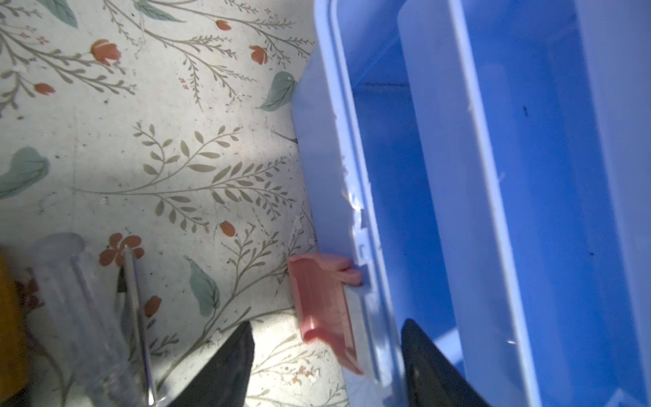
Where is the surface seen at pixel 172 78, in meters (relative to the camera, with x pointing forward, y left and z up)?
(0.127, 0.086, 0.065)

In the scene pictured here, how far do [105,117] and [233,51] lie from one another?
0.076 m

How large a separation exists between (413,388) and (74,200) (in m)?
0.163

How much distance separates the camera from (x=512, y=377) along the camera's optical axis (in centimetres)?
8.4

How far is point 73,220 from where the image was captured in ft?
0.349

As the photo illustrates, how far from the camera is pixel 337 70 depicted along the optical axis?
0.276ft

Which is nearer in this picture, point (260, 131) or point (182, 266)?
point (182, 266)

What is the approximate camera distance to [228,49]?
0.141 m

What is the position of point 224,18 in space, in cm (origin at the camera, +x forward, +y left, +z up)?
(14.1, 6.3, 10.7)

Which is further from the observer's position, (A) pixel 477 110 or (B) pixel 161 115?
(B) pixel 161 115

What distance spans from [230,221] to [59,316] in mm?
78

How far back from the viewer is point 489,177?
0.079m

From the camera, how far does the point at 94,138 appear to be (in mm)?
112

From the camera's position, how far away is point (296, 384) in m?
0.140

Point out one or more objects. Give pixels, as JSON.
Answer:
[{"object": "clear-handled screwdriver", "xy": [80, 317]}, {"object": "pink latch", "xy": [324, 306]}]

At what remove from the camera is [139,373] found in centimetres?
11.1

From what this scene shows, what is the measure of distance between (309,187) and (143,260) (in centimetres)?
9.4
